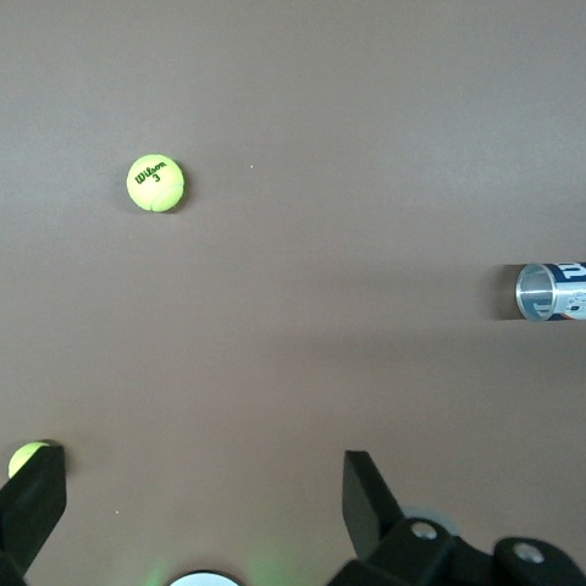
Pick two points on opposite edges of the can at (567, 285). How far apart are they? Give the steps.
Actual size: about 7.0 cm
Edge pixels: (567, 263), (569, 319)
Apparent size = sqrt((569 - 567)^2 + (319 - 263)^2) = 56 px
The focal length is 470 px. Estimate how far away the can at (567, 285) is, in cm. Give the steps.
Depth = focal length * actual size / apparent size = 470 * 7.0 / 56 = 58.8 cm
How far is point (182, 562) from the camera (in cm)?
71.1
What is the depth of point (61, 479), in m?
0.158
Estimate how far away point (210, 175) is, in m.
0.615
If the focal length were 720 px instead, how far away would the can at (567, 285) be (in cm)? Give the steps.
Depth = focal length * actual size / apparent size = 720 * 7.0 / 56 = 90.0 cm
